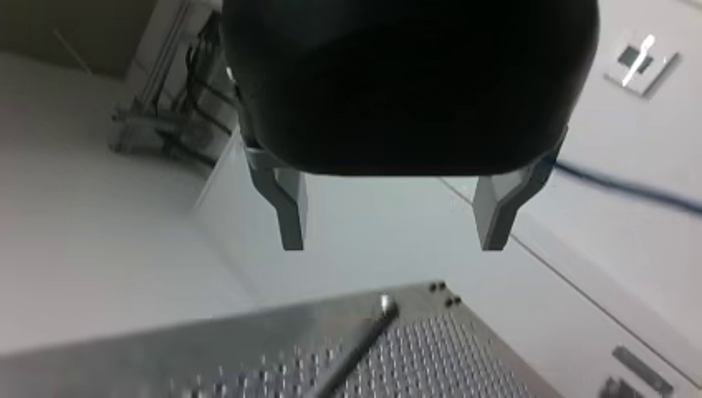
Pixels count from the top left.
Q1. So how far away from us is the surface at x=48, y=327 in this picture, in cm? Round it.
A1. It's 110 centimetres away.

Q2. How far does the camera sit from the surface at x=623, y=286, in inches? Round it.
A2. Maybe 48 inches.

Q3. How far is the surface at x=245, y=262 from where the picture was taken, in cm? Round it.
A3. That's 163 centimetres.

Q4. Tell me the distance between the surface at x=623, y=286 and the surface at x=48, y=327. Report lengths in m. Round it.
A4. About 1.32 metres.

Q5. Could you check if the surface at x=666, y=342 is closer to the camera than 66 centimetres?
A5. no

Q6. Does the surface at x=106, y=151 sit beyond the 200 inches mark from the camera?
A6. no

